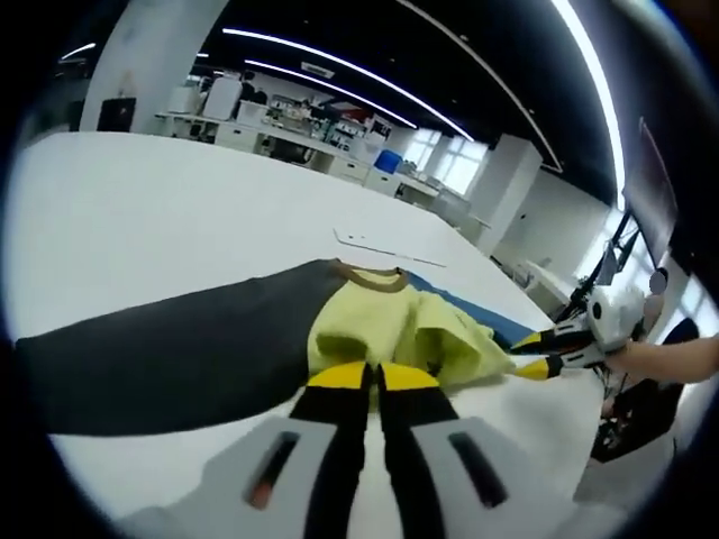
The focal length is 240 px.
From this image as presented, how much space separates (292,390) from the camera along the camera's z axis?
164 millimetres

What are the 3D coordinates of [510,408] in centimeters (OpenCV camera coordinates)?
(18.9, 19.5, 23.2)

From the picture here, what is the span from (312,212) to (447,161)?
20.860 ft

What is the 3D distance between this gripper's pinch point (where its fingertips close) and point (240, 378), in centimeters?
10.5

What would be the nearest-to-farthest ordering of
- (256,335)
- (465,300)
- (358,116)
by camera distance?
(256,335) → (465,300) → (358,116)

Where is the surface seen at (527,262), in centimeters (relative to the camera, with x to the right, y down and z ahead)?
(170.5, -1.1, 215.8)

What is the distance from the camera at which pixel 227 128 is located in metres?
1.581

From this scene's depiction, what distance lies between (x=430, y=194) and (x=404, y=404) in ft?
10.827

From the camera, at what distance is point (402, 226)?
74.3cm

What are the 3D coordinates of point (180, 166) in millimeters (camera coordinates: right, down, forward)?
(-486, -247, 424)

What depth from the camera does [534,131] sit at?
3184mm

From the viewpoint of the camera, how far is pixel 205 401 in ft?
0.382

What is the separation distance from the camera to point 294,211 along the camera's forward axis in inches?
18.64

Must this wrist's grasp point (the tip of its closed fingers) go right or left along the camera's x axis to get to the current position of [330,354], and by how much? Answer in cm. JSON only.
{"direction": "left", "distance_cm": 2.9}

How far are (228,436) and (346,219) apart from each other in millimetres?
508

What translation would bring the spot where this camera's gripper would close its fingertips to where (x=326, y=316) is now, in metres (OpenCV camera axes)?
(-0.045, 0.007, 0.128)

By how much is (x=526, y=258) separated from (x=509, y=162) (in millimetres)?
2094

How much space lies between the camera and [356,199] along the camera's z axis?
30.58 inches

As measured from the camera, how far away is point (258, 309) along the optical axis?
0.713 ft

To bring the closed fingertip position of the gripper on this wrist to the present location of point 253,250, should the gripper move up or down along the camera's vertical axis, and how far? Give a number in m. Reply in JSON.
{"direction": "up", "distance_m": 0.067}

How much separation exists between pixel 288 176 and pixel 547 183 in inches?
225.47

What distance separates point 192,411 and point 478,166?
20.268 ft

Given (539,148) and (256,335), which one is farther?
(539,148)

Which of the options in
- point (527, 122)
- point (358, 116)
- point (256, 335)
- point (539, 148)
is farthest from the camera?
point (358, 116)

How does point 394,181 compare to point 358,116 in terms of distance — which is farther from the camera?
point 358,116

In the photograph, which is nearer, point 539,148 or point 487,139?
point 539,148

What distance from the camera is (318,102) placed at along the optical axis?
542.6cm
